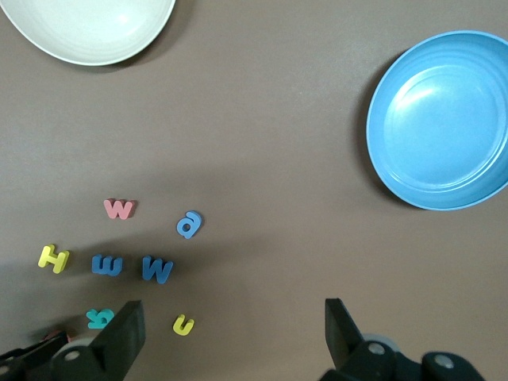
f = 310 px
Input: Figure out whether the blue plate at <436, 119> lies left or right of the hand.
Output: right
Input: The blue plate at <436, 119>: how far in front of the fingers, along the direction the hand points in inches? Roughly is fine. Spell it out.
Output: eight inches
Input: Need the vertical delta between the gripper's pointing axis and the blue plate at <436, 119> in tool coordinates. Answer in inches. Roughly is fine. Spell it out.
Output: five inches up
